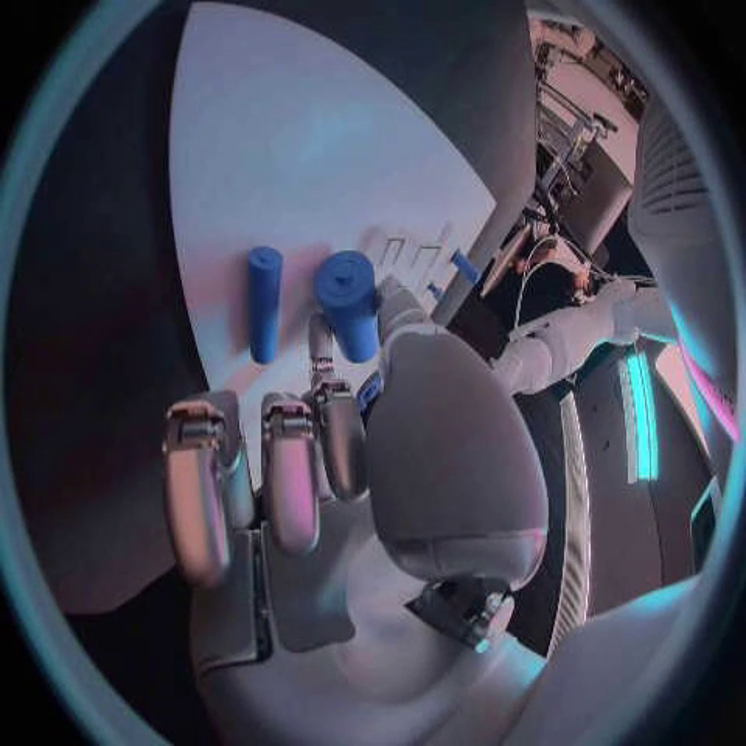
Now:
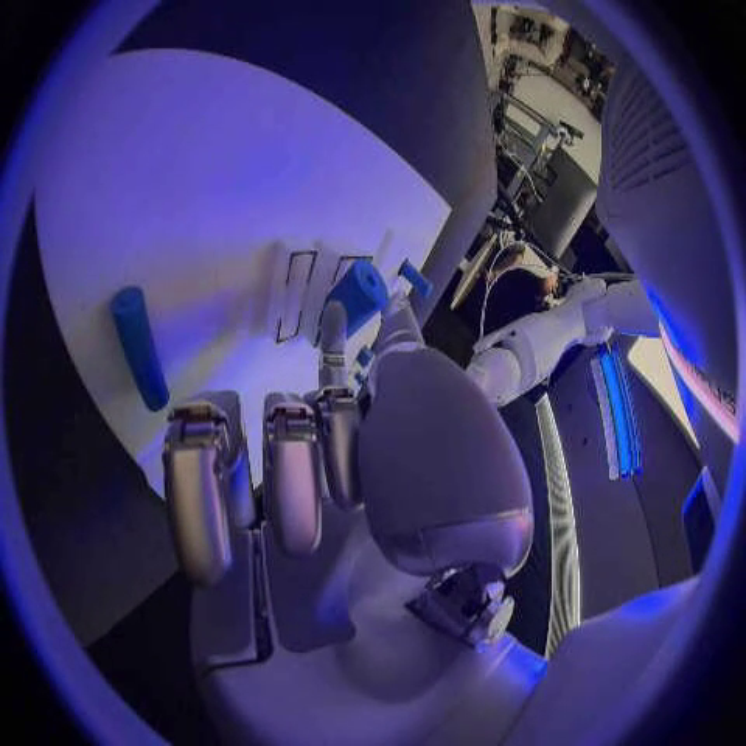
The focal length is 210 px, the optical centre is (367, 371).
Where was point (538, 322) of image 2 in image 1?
[570, 317]
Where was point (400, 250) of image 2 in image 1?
[455, 241]
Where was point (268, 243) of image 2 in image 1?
[366, 226]
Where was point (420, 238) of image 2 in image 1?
[469, 229]
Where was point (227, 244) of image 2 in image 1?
[338, 222]
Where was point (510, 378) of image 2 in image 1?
[542, 369]
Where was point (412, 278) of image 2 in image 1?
[462, 266]
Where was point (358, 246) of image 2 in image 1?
[425, 235]
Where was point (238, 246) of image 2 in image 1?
[346, 225]
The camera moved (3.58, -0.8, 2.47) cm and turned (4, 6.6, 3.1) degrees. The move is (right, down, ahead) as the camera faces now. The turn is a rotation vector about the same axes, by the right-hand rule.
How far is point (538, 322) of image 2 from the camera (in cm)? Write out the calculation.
Match in image 1: (570, 317)
Lens distortion: too large to triangulate
Depth ~ 32.6 cm
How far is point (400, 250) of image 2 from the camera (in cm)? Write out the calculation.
Match in image 1: (455, 241)
Lens distortion: too large to triangulate
Depth ~ 22.4 cm
